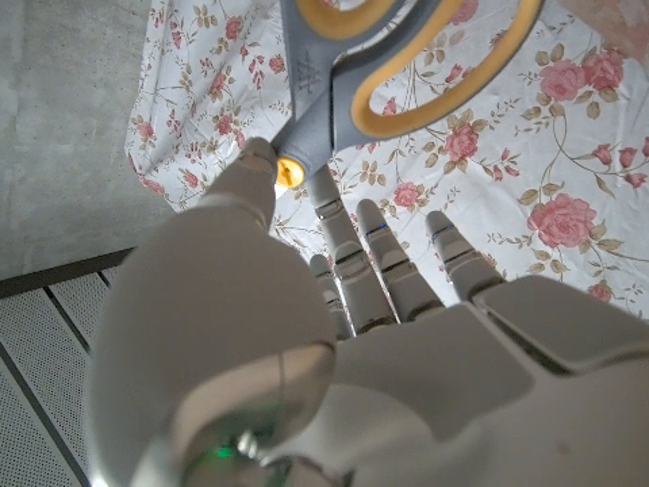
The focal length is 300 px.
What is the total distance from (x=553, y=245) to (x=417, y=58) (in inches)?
15.09

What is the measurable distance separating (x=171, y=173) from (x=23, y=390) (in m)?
0.850

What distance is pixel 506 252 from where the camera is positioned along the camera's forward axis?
52.2 centimetres

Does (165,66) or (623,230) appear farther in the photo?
(165,66)

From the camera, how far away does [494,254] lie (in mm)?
532

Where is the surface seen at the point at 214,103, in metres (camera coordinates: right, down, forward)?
(-0.288, -0.337, 0.809)

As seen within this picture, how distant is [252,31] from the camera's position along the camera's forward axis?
2.323ft

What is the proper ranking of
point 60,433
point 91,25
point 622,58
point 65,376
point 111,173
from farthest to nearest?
point 111,173 > point 65,376 > point 60,433 > point 91,25 > point 622,58

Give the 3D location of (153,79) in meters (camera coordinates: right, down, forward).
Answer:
(-0.514, -0.454, 0.934)

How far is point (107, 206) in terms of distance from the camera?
4.453 feet

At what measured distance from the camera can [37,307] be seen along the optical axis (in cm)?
122.3

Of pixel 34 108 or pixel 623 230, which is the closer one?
pixel 623 230

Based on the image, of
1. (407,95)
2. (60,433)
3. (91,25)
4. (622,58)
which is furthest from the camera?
(60,433)

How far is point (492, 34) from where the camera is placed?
0.498 metres

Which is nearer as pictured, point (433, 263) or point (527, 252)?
point (527, 252)

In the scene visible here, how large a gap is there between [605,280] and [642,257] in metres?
0.054

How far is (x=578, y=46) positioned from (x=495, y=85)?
4.35 inches

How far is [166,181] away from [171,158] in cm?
8.1

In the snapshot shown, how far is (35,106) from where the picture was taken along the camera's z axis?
3.057 feet

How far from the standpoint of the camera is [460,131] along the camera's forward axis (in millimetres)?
537

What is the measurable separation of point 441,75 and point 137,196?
1.411 meters

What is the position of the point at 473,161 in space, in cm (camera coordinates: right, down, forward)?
(26.8, -13.4, 53.2)

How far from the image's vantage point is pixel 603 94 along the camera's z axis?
17.04 inches
